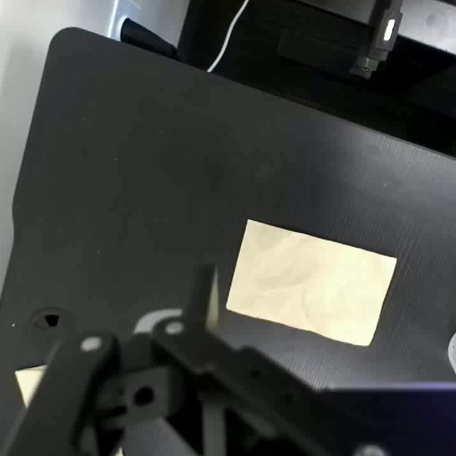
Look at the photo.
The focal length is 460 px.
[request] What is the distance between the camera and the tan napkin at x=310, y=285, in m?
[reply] Maybe 0.515 meters.
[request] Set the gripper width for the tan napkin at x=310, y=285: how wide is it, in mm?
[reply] The tan napkin at x=310, y=285: about 105 millimeters.
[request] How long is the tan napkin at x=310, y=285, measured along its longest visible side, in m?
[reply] 0.166 meters end to end.
